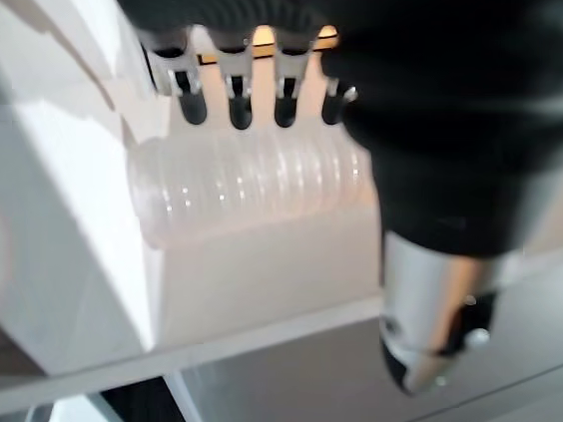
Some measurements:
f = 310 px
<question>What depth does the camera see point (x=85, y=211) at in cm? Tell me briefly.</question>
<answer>About 9.9 centimetres.</answer>
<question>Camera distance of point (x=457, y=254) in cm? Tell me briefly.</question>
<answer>6.1 centimetres.</answer>
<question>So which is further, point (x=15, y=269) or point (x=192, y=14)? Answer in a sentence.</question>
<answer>That's point (x=15, y=269).</answer>
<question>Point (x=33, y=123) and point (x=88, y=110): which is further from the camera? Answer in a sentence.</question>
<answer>That would be point (x=88, y=110).</answer>
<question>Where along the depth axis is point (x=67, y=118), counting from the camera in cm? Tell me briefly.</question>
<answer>Maybe 10.3 centimetres.</answer>
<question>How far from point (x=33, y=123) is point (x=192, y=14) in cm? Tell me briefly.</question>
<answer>Roughly 5.1 centimetres.</answer>
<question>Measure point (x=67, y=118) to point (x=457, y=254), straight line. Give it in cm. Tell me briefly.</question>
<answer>About 11.9 centimetres apart.</answer>
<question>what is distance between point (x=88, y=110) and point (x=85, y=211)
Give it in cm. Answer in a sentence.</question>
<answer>The distance is about 4.8 centimetres.</answer>
